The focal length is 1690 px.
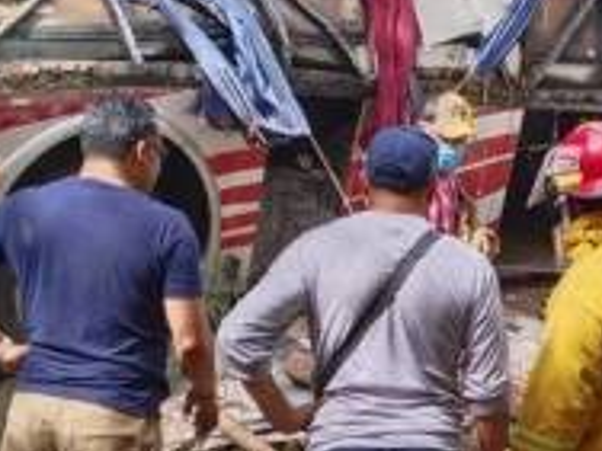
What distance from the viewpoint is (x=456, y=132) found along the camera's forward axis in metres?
7.18

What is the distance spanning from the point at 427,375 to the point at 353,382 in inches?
6.4

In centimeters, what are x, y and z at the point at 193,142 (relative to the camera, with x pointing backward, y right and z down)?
(-789, -49, -38)

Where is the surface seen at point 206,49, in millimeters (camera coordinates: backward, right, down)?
(-7782, -422, -796)

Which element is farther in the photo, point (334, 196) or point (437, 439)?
point (334, 196)

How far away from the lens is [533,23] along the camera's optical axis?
935cm

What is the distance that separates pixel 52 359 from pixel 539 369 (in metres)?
1.14

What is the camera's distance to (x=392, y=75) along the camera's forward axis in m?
8.55

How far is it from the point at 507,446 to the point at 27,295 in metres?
1.20

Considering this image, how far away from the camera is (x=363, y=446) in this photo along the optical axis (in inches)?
146

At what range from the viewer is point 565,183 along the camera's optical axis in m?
4.02

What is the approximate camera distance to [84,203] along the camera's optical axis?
4024 mm

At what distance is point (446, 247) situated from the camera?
3.79 metres

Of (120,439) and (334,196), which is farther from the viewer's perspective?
(334,196)

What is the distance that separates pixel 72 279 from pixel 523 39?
18.7 feet

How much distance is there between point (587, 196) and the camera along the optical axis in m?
4.01

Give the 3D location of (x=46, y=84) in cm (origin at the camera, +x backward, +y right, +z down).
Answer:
(-737, -107, -60)

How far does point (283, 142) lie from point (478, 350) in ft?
14.7

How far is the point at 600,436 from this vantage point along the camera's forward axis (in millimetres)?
3975

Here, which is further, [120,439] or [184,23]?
[184,23]

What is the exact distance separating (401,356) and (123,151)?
882mm
